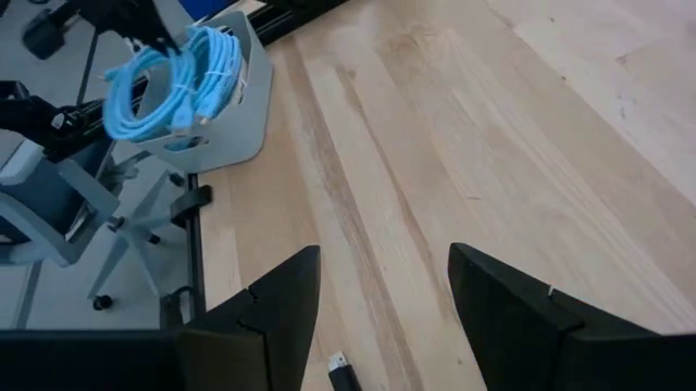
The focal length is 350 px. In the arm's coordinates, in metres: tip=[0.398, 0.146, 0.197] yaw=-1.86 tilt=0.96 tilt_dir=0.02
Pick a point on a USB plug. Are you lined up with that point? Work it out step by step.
USB plug: pixel (342, 373)
Where the gripper would land if it went straight down: (465, 343)
Gap right in the image ≈ -0.092 m
Gap up in the image ≈ -0.019 m
Image right, in the arm's axes = (cos(yaw), sin(yaw)) = (cos(-1.86), sin(-1.86)) = (-0.285, -0.958)
Image up, in the arm's axes = (-sin(yaw), cos(yaw)) = (0.958, -0.285)
Move = gap right * image right + gap up * image up = -0.092 * (-0.285, -0.958) + (-0.019) * (0.958, -0.285) = (0.008, 0.094) m
New position = tip + move = (0.398, 0.146) + (0.008, 0.094) = (0.406, 0.240) m
Length of the move = sqrt(0.008^2 + 0.094^2) = 0.094 m
Lined up (within 0.02 m)? 0.094 >= 0.02, so no
